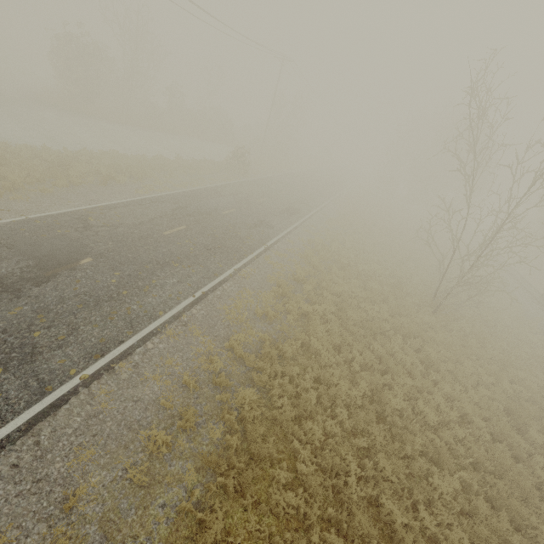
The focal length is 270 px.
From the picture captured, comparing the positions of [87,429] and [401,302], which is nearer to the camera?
[87,429]

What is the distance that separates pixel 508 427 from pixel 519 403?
323cm

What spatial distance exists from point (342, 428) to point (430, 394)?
4.30 meters

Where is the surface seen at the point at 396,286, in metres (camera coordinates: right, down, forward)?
(7.96, 0.90, 17.39)

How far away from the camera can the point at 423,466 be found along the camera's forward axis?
753cm

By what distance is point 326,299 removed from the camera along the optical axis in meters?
13.0

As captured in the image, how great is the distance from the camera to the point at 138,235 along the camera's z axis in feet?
38.7

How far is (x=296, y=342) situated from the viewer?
32.5 ft

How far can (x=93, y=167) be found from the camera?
54.3 feet

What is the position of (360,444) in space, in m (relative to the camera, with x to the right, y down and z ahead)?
(2.42, 4.69, 7.41)

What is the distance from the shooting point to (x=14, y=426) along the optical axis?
5.25 m

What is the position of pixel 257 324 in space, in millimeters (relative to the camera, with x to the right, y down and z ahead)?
(-554, 1946, 10125)

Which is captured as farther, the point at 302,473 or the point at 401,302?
the point at 401,302

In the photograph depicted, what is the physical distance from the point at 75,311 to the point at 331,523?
327 inches

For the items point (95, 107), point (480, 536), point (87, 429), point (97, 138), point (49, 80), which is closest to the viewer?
point (87, 429)

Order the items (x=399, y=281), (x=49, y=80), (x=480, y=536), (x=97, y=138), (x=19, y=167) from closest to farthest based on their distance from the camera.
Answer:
(x=480, y=536)
(x=19, y=167)
(x=399, y=281)
(x=97, y=138)
(x=49, y=80)

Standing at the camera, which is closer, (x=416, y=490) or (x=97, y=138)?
(x=416, y=490)

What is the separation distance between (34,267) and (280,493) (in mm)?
9412

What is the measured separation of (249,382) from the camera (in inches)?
316

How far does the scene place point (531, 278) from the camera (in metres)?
32.6

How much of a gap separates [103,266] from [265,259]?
7373 millimetres
